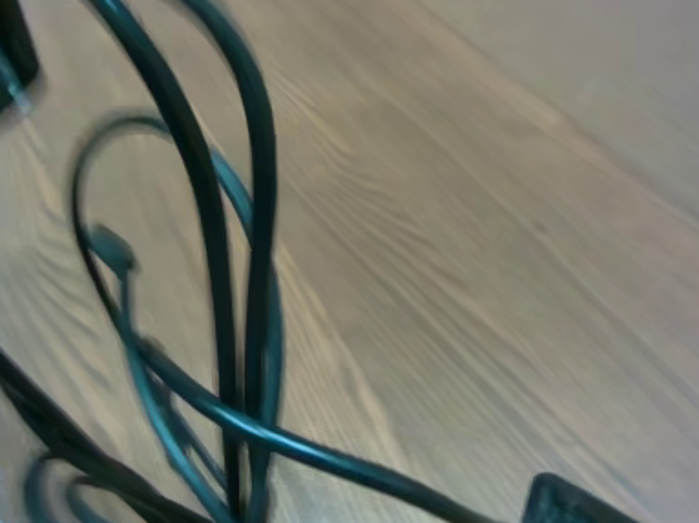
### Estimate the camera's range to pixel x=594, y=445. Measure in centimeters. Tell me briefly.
In camera coordinates, pixel x=594, y=445 has a depth of 40.7 cm.

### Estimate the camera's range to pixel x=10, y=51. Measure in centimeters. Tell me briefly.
In camera coordinates, pixel x=10, y=51 has a depth of 9.0 cm.

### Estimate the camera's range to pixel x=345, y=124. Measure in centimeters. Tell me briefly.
In camera coordinates, pixel x=345, y=124 has a depth of 63.1 cm.

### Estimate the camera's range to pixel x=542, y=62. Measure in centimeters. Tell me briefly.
In camera coordinates, pixel x=542, y=62 has a depth of 71.0 cm.

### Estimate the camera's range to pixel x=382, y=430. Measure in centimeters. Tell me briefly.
In camera coordinates, pixel x=382, y=430 has a depth of 39.0 cm.

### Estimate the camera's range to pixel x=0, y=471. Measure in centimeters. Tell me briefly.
In camera coordinates, pixel x=0, y=471 has a depth of 32.8 cm.

